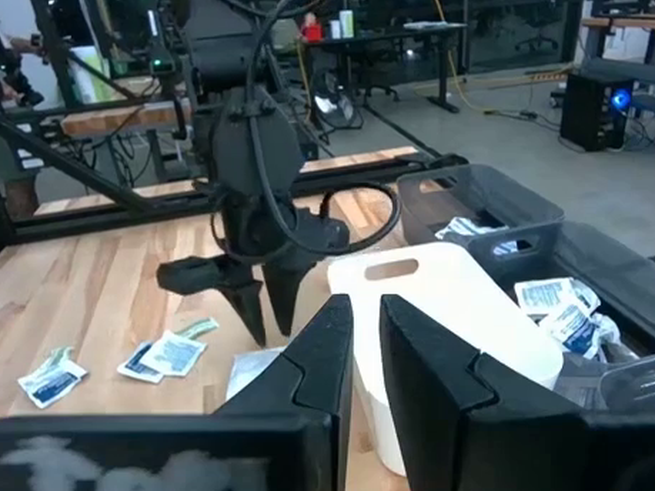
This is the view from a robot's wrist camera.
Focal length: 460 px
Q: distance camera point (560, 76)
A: approximately 4.48 meters
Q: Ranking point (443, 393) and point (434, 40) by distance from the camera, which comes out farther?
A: point (434, 40)
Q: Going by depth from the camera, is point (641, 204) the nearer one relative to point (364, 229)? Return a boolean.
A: false
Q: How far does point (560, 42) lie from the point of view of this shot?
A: approximately 4.46 meters
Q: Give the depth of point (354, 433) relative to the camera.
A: approximately 0.37 meters
